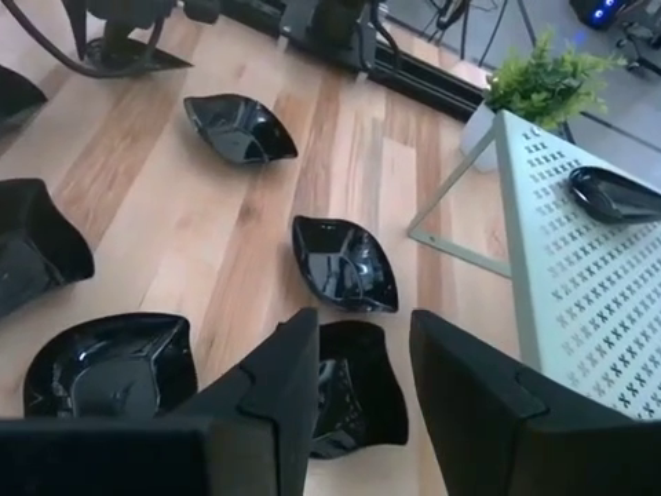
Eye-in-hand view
[request] Looking at this photo, what's the depth of the spot at (654, 307)?
[reply] roughly 27.8 cm
[request] How far away does the spot at (267, 66) sit from the point where this was shot?
[reply] roughly 52.3 cm
[request] From where the camera sits, does the spot at (218, 408) lie nearer than the spot at (309, 323)? Reply YES or NO.
[reply] YES
[request] 20 cm — is the spot at (33, 163) closer than that to the camera? Reply YES or NO.
[reply] NO
[request] Distance, the spot at (218, 408) to the spot at (33, 163)?
[reply] roughly 35.6 cm
[request] What distance separates the spot at (17, 44) from the camera?
[reply] roughly 39.3 cm
